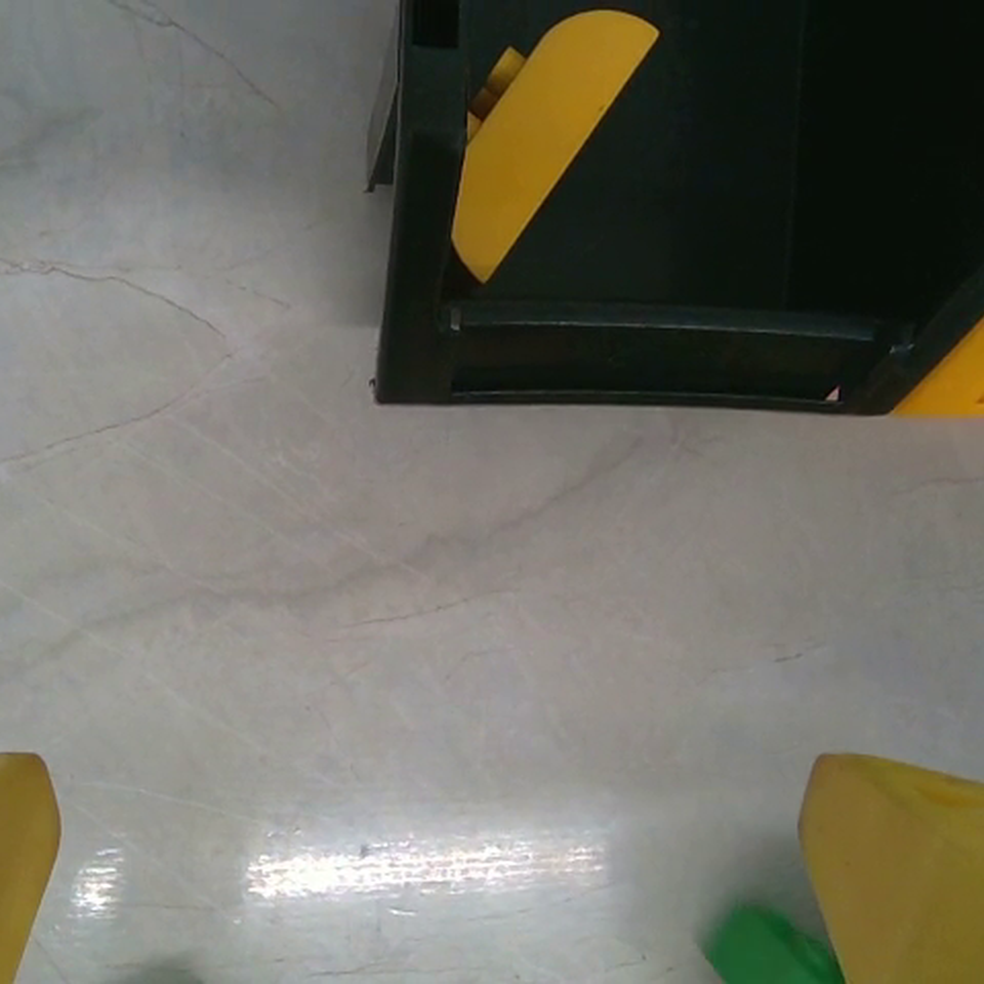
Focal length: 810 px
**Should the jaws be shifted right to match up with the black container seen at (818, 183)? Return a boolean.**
True

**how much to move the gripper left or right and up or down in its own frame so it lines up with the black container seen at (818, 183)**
Right 9.7 cm, up 5.5 cm

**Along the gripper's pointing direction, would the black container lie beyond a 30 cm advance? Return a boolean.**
False

